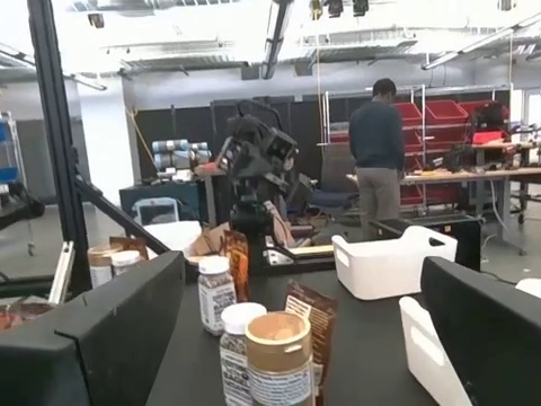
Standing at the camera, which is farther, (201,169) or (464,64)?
(464,64)

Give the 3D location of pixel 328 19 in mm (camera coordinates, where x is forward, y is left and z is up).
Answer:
(4364, -694, 2193)

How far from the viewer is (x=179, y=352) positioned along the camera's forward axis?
0.496 metres

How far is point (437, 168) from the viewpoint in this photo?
364.1cm

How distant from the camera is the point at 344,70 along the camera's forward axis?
490.2cm

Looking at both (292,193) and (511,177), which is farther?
(511,177)

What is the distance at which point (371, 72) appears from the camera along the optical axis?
4.896 meters

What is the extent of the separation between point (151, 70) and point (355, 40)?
2.720m

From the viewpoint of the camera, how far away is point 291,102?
4.678 meters

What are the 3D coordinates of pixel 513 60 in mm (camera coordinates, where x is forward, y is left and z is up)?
(4733, -3178, 1866)

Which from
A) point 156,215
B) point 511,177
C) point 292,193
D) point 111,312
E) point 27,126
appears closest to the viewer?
point 111,312

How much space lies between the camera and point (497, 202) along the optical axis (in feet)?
12.430

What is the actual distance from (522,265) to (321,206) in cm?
193.7

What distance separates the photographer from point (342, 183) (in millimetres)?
4180

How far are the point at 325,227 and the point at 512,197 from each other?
219.5 cm

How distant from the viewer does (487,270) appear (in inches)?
114.83

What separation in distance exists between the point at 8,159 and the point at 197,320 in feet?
15.961

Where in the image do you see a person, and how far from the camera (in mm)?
[377,147], 2537 mm
